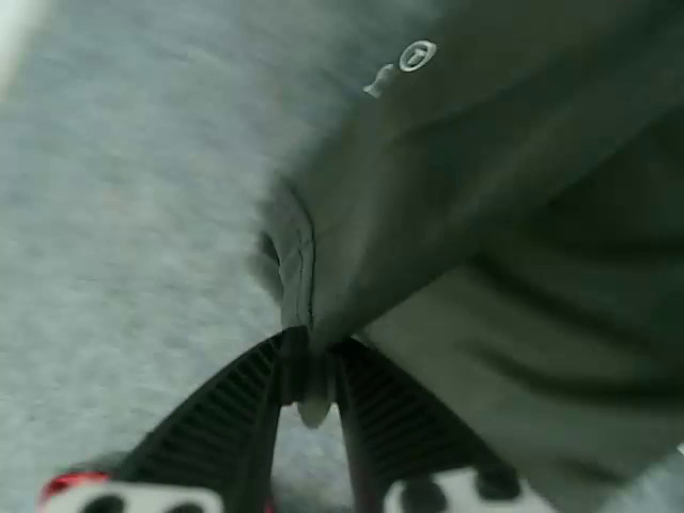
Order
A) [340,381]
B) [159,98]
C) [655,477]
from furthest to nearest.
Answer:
1. [159,98]
2. [655,477]
3. [340,381]

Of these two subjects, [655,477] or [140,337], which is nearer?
[655,477]

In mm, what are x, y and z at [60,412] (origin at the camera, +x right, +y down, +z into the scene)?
(-162, 89, 280)

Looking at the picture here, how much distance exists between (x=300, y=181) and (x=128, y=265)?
10.7 cm

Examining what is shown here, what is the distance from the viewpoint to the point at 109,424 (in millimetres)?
272

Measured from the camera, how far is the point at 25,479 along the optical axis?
297 millimetres

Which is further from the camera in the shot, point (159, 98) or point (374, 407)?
point (159, 98)

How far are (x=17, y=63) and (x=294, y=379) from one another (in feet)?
0.82

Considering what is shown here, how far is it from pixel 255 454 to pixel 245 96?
0.17 m

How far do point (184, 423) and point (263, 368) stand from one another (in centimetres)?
2.4

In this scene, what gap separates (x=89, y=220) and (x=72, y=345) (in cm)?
7.2

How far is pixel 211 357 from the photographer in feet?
0.81

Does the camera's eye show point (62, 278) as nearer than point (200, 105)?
No

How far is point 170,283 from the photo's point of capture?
24.7 centimetres

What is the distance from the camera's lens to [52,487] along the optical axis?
0.28 metres

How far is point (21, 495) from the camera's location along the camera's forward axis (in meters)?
0.30

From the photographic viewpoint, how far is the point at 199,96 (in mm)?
229

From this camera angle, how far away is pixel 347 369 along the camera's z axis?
4.42 inches

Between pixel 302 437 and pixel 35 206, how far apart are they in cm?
19.0

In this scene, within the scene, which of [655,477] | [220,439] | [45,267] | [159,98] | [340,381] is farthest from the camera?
[45,267]

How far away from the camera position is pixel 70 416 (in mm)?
278

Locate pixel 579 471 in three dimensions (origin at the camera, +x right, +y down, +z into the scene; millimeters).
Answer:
(91, 82, 185)

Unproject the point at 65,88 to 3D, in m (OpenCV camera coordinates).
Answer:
(-0.141, -0.087, 0.249)
